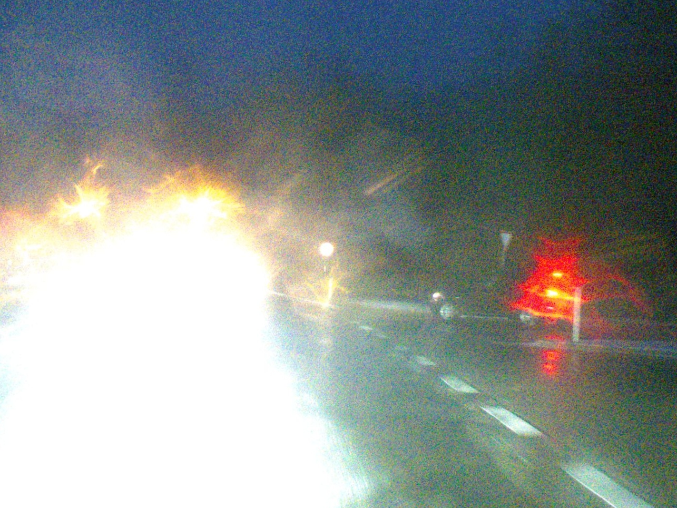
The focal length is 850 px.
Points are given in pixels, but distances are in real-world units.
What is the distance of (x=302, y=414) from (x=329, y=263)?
117ft

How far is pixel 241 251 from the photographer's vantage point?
69.1 metres

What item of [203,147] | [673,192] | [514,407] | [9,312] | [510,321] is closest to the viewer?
[514,407]

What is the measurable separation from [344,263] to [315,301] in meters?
2.47

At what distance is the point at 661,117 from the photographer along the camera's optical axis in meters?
38.6

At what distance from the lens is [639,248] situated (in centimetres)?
3439

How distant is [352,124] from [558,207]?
19785mm

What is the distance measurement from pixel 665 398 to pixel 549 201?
67.3 feet

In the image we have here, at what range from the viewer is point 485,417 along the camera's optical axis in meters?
9.11

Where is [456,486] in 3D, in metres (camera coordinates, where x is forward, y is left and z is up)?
(6.13, -0.85, -1.60)

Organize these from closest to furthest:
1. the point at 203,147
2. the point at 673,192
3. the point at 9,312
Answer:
1. the point at 9,312
2. the point at 673,192
3. the point at 203,147

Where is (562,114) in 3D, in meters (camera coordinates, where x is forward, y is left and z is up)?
(36.61, -9.63, 5.70)

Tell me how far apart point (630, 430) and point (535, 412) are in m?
1.27

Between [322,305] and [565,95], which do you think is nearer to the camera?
[565,95]

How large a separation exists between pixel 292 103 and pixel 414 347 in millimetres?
37768

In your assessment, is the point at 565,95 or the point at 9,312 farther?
the point at 565,95

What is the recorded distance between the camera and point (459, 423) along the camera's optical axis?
8889mm

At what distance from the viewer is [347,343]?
44.7 meters

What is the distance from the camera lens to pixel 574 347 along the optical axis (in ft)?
60.8

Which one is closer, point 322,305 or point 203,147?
point 322,305

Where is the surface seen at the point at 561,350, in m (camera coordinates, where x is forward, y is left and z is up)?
(18.66, -4.91, -2.03)

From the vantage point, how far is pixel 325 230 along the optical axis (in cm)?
4500

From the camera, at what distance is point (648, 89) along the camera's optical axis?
33.4 m
